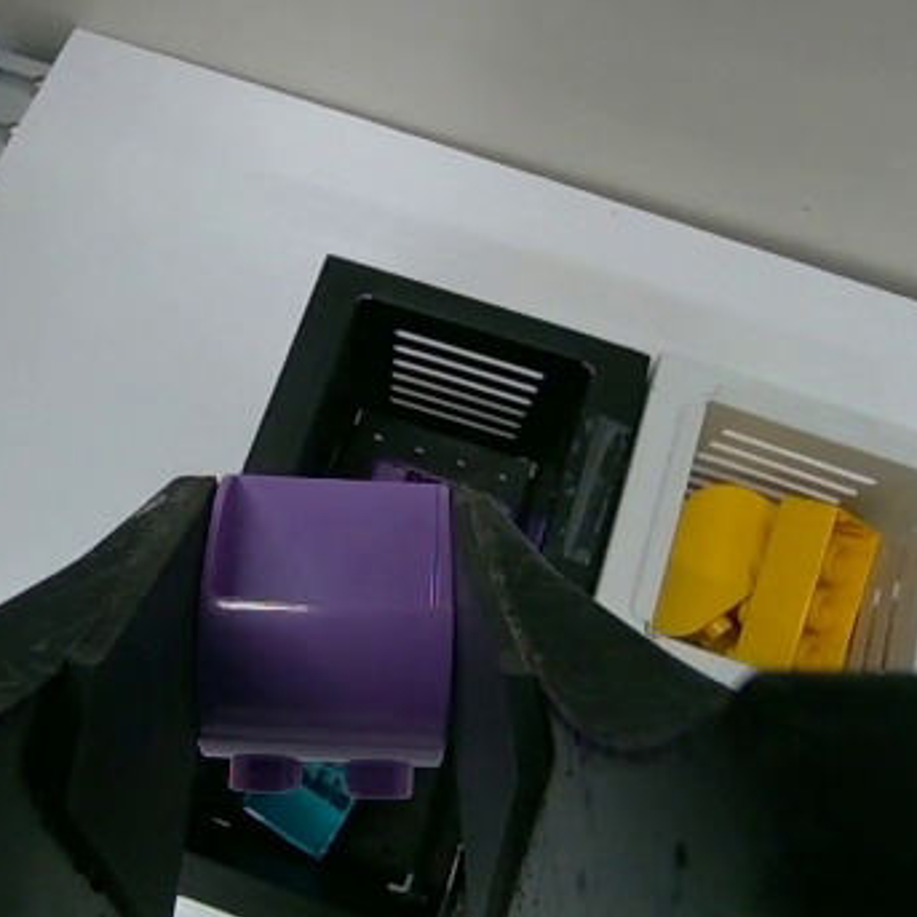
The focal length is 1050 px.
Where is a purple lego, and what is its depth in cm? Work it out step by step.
Position in the image: (327, 584)
Opposite edges: (320, 761), (331, 483)
Size in the image = √((331 - 320)² + (761 - 483)²) = 278 px
Real size ≈ 3.6 cm
Depth = focal length · real size / size in the image = 1050 · 3.6 / 278 = 13.6 cm
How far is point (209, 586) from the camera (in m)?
0.132
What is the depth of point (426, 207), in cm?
48.9
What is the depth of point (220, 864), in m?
0.270
